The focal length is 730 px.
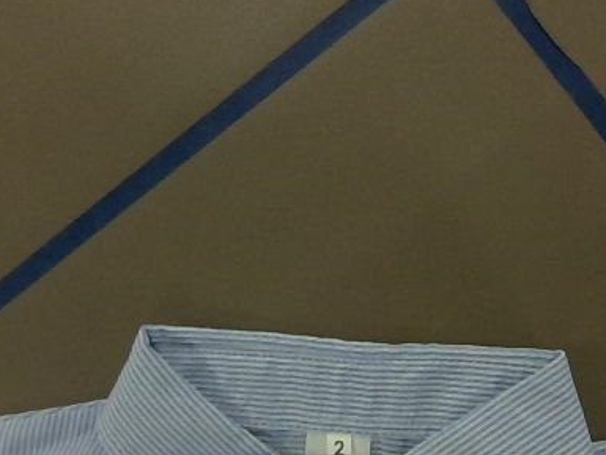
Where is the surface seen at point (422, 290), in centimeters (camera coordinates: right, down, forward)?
(4.7, 2.5, 28.2)

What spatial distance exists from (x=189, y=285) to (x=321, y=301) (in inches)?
2.13

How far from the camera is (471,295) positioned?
27.9 cm

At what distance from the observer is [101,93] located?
12.17 inches

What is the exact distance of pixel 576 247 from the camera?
0.273m

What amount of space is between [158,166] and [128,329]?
0.221ft

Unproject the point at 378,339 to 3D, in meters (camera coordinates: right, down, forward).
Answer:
(0.030, 0.044, 0.283)

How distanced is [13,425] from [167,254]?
91 millimetres

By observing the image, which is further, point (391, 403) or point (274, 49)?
point (274, 49)

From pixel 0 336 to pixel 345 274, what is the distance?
14.4 cm

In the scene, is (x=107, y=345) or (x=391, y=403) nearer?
(x=391, y=403)

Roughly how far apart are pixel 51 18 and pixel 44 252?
9.7 cm

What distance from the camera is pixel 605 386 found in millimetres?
267

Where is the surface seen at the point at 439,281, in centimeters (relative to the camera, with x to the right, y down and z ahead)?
(5.4, 2.1, 28.1)

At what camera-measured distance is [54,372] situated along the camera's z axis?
0.988ft

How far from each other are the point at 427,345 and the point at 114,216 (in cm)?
13.7

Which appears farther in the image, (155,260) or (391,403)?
(155,260)

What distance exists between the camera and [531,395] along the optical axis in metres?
0.264

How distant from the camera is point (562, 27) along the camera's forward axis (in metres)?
0.280

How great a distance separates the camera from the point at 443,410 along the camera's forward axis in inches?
10.84

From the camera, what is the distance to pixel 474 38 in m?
0.286
